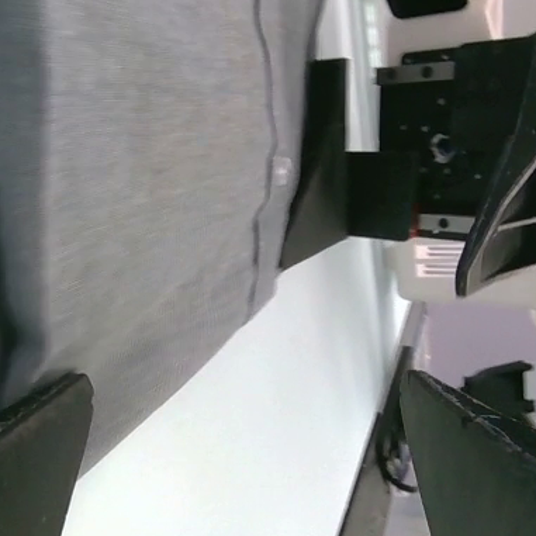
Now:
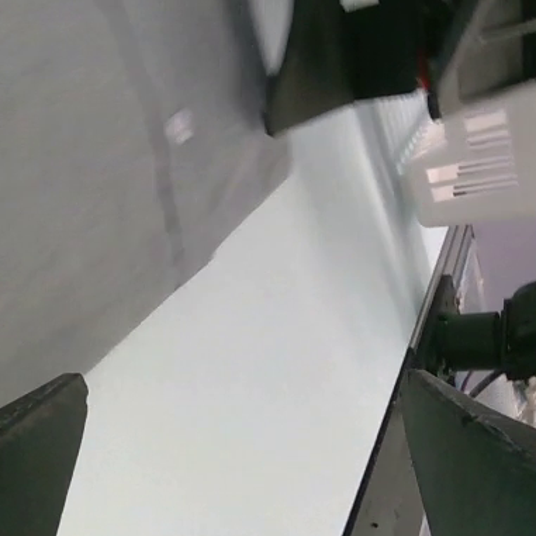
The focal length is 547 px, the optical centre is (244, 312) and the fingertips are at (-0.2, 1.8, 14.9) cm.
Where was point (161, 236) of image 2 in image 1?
[247, 271]
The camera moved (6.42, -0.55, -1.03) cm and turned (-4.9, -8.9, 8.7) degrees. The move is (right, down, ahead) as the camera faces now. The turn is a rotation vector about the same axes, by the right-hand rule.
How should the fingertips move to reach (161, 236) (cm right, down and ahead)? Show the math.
Match in image 1: (247, 271)
Lens distortion: small
Corrected for the turn = (247, 271) rotated by (4.9, 8.9, -8.7) degrees = (323, 216)
Parallax in x = 323 - 161 = 162 px
Pixels from centre = 323 - 244 = 79 px
Depth = (focal length * move right - pixels from centre * move ahead) / parallax = (547 * 6.42 - 79 * (-1.03)) / 162 = (3511.74 - (-81.37)) / 162 = 3593.11 / 162 = 22.2 cm
Right of the camera = (x - centre x) * depth / focal length = (161 - 244) * 22.2 / 547 = -3.4 cm
Down from the camera = (y - centre y) * depth / focal length = (236 - 312) * 22.2 / 547 = -3.1 cm
Offset = (right, down, depth) - fingertips = (-3.4, -3.1, 22.2) - (-0.2, 1.8, 14.9) = (-3.2, -4.9, 7.3) cm
Would closing now pinch that exact spot? no
